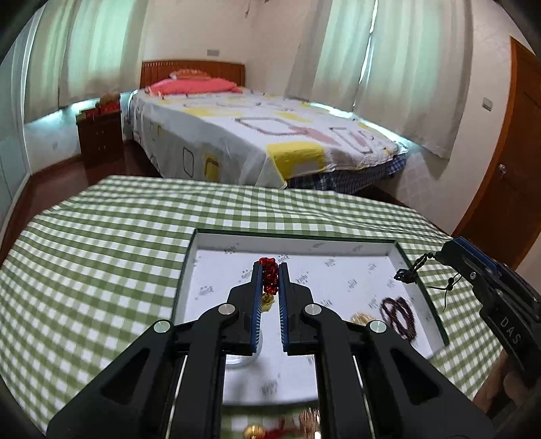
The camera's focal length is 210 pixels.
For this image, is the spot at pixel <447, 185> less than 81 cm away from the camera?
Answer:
no
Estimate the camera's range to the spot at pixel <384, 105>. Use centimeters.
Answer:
Around 123.4 cm.
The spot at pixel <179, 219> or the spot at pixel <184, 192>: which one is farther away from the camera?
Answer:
The spot at pixel <184, 192>, by depth.
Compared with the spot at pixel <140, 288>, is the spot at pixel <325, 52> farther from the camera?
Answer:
yes
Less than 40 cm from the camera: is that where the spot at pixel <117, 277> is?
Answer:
yes
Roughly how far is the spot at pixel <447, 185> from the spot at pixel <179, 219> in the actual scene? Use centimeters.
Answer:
Best guess: 172.1 cm.
